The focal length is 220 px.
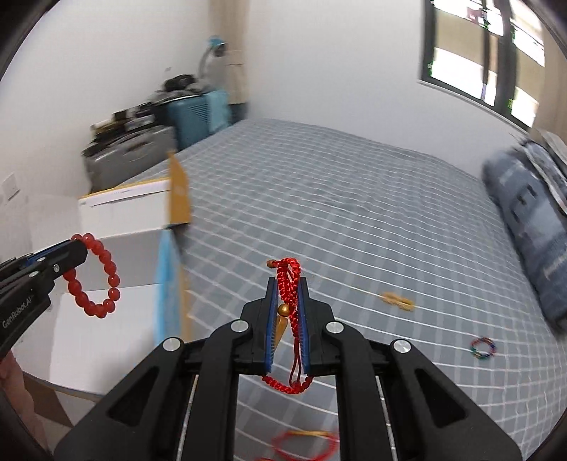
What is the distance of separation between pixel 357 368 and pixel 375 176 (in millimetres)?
834

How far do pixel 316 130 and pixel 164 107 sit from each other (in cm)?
80.6

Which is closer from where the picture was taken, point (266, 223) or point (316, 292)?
point (316, 292)

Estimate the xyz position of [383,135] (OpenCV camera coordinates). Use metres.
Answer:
(0.485, -0.492, 0.975)

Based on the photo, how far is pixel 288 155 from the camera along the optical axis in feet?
2.889

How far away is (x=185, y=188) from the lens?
44.7 centimetres

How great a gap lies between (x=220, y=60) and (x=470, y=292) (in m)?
1.587

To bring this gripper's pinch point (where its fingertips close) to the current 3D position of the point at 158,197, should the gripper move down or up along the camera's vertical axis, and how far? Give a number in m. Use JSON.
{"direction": "up", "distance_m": 0.121}

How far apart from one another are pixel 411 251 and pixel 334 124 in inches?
33.56

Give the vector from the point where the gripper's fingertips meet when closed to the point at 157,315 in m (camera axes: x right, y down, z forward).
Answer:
(-0.138, 0.050, 0.054)

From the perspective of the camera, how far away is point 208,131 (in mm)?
1049

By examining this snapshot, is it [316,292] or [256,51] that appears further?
[256,51]

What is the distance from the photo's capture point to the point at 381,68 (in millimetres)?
779

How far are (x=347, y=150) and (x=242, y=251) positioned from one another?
0.725 metres

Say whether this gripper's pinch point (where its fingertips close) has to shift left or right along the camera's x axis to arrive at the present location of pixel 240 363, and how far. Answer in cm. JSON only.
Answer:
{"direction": "left", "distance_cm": 1.7}

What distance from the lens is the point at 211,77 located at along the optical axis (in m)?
1.068

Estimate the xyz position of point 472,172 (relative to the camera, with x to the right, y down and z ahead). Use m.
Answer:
(0.977, -0.312, 0.827)

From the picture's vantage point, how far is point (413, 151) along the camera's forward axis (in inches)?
36.47

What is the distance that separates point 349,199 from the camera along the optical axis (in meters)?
0.641

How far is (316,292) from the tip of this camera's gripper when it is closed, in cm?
25.2

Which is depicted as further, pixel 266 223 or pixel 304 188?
pixel 304 188

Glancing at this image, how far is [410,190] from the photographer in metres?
0.721

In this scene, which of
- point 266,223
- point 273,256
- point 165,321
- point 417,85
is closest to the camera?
point 165,321

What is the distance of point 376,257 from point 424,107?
2.892ft

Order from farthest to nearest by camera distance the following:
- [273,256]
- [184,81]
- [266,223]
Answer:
[184,81], [266,223], [273,256]

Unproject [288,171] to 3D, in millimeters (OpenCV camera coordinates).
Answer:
(-4, -217, 771)

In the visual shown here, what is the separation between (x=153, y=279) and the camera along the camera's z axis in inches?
13.06
